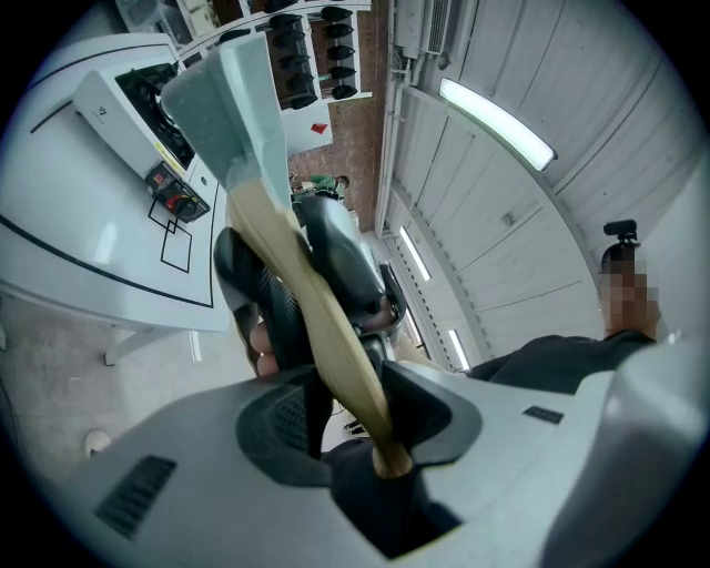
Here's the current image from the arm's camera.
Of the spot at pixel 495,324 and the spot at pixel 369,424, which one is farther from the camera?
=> My answer is the spot at pixel 495,324.
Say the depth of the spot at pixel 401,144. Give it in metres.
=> Estimated at 2.49 meters.
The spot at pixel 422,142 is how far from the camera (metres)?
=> Approximately 2.00 meters.
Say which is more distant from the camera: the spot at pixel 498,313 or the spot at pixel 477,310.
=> The spot at pixel 477,310 is deeper.
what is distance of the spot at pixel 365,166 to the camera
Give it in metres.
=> 2.83 meters from the camera.
